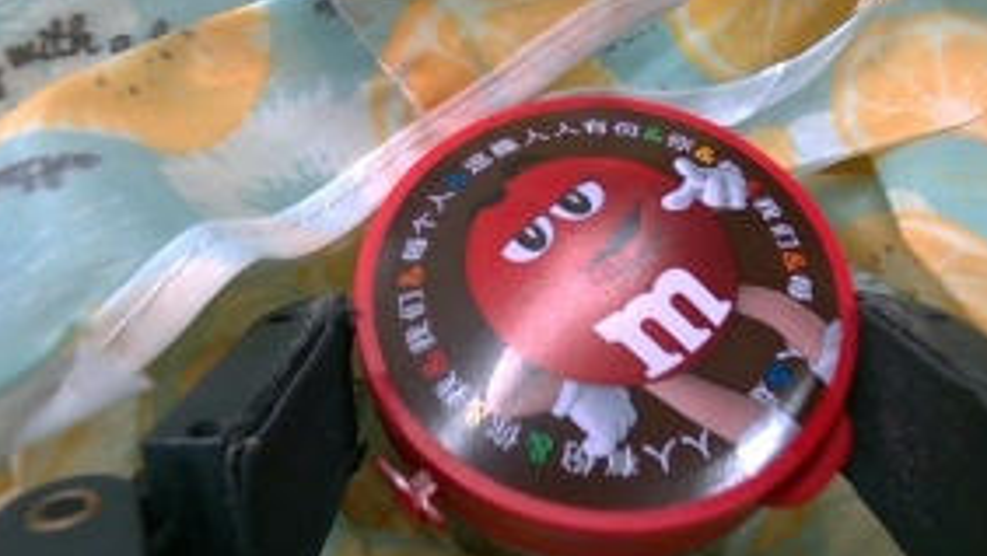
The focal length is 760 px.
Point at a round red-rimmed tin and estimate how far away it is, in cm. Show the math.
Location: (610, 323)
Edges: (358, 333), (855, 333)
Size in pixels = 855 - 358 = 497 px
True size ≈ 5.3 cm
Depth = focal length · true size / size in pixels = 760 · 5.3 / 497 = 8.1 cm
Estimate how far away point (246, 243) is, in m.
0.09
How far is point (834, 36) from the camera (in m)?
0.14
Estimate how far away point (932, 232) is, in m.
0.13
